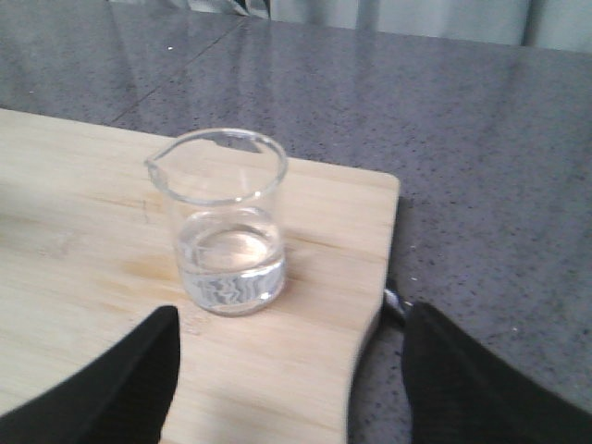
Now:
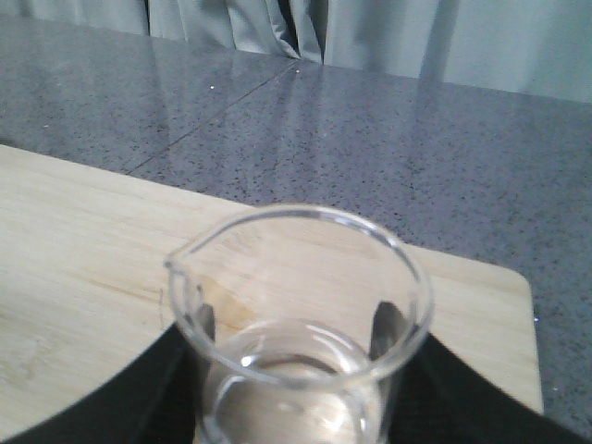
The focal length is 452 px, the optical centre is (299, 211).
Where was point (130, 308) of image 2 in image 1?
[124, 212]
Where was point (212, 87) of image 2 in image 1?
[170, 48]
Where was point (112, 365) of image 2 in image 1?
[117, 243]
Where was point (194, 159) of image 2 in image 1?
[160, 112]
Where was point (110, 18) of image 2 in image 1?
out of view
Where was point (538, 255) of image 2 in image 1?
[421, 166]
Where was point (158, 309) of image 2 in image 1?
[143, 212]
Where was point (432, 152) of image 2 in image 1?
[356, 94]
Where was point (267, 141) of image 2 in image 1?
[220, 94]
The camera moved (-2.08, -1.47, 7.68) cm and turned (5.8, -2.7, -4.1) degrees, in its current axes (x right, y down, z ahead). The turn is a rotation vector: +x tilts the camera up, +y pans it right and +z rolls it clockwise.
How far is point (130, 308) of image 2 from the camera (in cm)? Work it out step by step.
Same point in image 1: (124, 212)
Lens distortion: small
With the camera's turn undone = (124, 212) rotated by (-5.8, 2.7, 4.1) degrees = (146, 246)
Shift in y = 246 - 308 = -62 px
Pixels from centre = 246 - 211 = 35 px
Depth = (focal length × move down - pixels from centre × move ahead) / shift = (452 × (-1.47) - 35 × 7.68) / (-62) = (-664.44 - 268.8) / (-62) = -933.24 / (-62) = 15.1 cm
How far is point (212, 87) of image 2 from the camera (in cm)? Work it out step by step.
Same point in image 1: (170, 48)
Lens distortion: small
With the camera's turn undone = (170, 48) rotated by (-5.8, 2.7, 4.1) degrees = (206, 92)
Shift in x = 206 - 212 = -6 px, too small to triangulate
Estimated depth ≈ 42.1 cm
